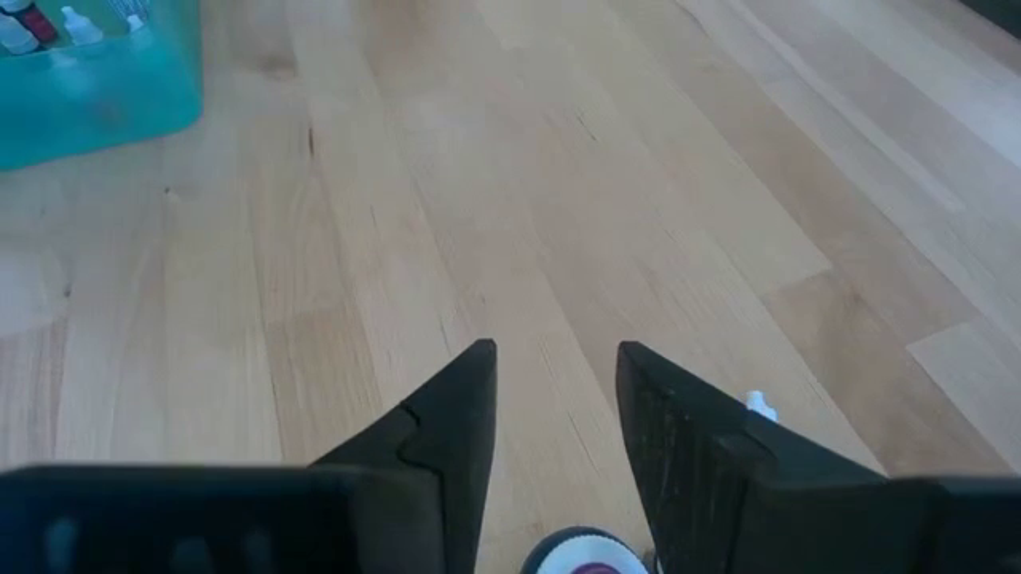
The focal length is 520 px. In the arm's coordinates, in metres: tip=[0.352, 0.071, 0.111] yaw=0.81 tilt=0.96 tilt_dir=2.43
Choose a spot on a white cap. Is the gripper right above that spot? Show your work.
White cap: pixel (83, 24)
Spot straight below the gripper: (553, 500)
Gap right in the image ≈ -0.285 m
Gap up in the image ≈ 0.274 m
Image right, in the arm's axes = (cos(yaw), sin(yaw)) = (cos(0.81), sin(0.81)) = (0.689, 0.724)
Image up, in the arm's axes = (-sin(yaw), cos(yaw)) = (-0.724, 0.689)
Move = gap right · image right + gap up · image up = -0.285 · (0.689, 0.724) + 0.274 · (-0.724, 0.689) = (-0.395, -0.018) m
Target = tip + move = (0.352, 0.071) + (-0.395, -0.018) = (-0.043, 0.053) m
Distance to move = √((-0.395)² + (-0.018)²) = 0.395 m
Lined up (within 0.02 m)? 0.395 ≥ 0.02, so no
